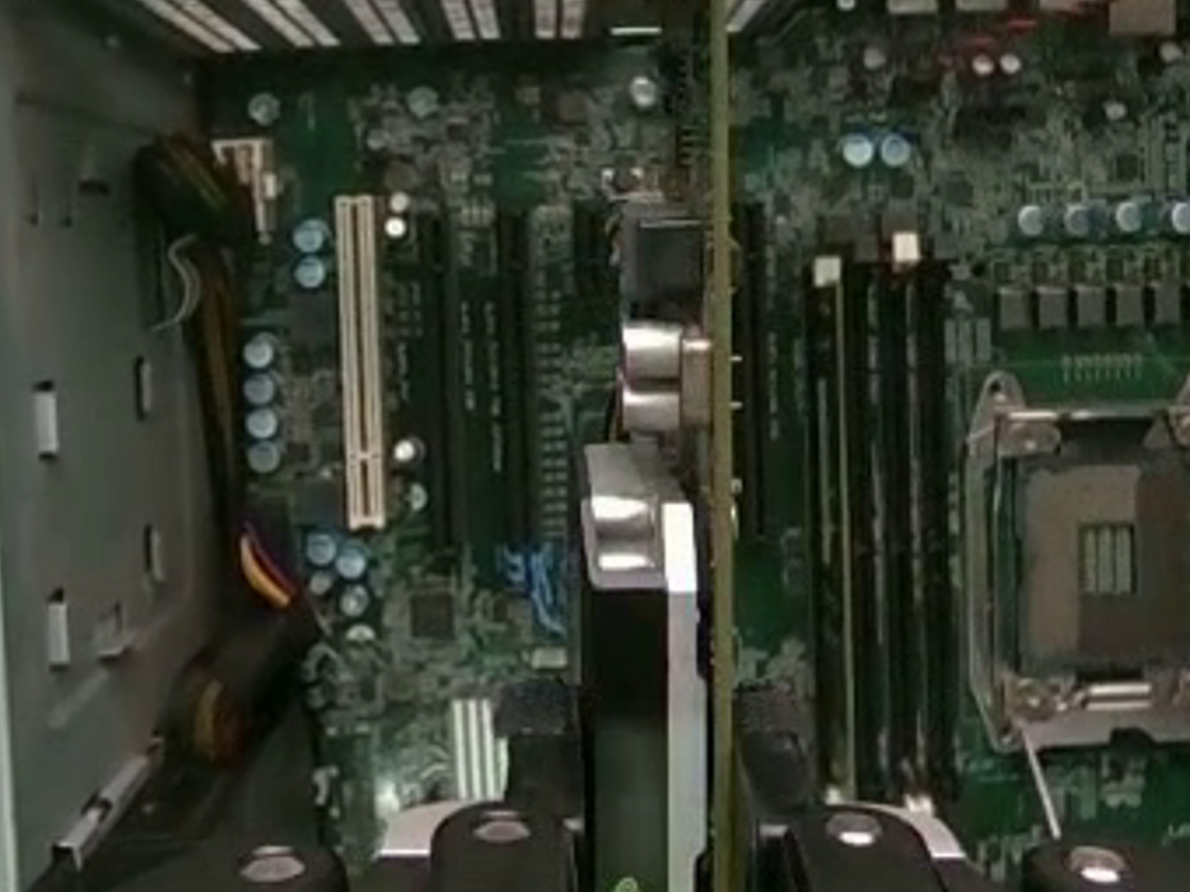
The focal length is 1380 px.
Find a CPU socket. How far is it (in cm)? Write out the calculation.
Pixel: (1107, 540)
Endpoints: (1104, 405), (1110, 737)
Apparent size = √((1110 - 1104)² + (737 - 405)²) = 332 px
Actual size ≈ 8.8 cm
Depth = focal length · actual size / apparent size = 1380 · 8.8 / 332 = 36.6 cm
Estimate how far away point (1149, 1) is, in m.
0.337
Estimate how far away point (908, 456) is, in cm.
36.8
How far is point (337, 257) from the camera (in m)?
0.362
